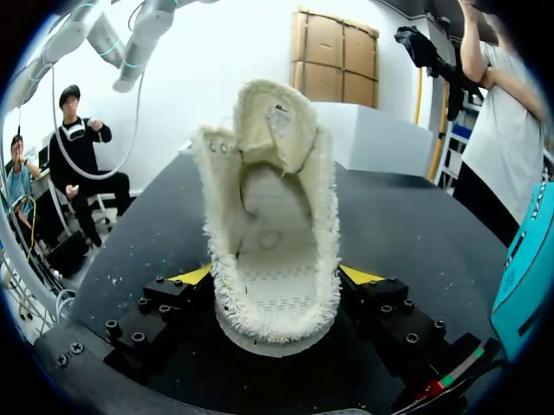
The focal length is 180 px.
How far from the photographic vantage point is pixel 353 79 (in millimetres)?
1182

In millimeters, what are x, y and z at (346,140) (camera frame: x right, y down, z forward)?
(152, -139, 358)

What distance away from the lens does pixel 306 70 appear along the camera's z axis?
1.120 meters

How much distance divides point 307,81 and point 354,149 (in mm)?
1171

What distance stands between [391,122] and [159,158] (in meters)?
1.720

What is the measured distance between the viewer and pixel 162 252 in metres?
0.139

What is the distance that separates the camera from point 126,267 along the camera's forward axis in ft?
0.373

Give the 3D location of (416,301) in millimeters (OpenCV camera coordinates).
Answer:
(116, 80, 101)

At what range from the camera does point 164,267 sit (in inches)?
4.88

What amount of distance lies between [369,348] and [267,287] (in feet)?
0.260

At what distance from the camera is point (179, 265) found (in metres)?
0.129

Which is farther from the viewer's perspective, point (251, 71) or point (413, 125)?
point (251, 71)

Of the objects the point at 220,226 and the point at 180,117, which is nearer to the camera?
the point at 220,226

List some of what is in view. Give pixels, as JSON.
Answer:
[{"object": "shoe", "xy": [273, 199]}]

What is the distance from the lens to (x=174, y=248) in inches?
5.70

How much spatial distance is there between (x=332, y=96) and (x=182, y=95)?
4.034 ft

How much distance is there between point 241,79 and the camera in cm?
119.1

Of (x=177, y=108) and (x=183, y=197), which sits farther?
(x=177, y=108)
